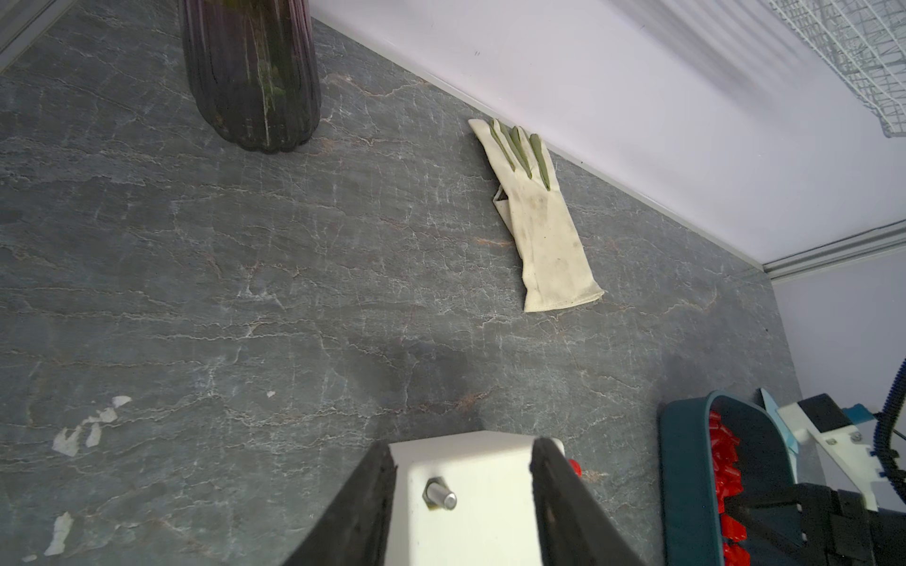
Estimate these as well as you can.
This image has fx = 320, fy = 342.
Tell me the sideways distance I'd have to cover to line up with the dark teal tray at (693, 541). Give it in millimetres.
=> About 239 mm right, I think.
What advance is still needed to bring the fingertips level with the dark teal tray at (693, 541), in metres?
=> About 0.112 m along the axis.
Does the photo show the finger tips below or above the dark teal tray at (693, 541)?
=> In the photo, the finger tips are above the dark teal tray at (693, 541).
